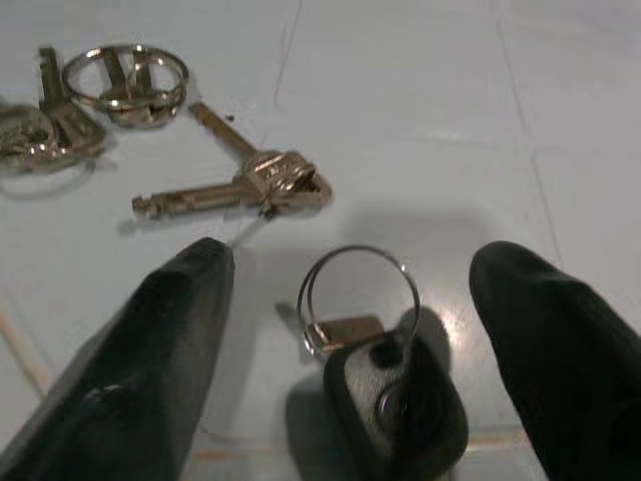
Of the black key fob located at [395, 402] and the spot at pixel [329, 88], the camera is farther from the spot at pixel [329, 88].
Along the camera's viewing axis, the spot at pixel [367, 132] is 6.0 inches out.
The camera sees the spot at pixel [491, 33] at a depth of 8.7 inches.
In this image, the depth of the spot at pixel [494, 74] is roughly 7.7 inches.
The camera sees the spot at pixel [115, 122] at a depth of 5.2 inches.
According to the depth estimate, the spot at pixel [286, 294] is 4.4 inches from the camera.
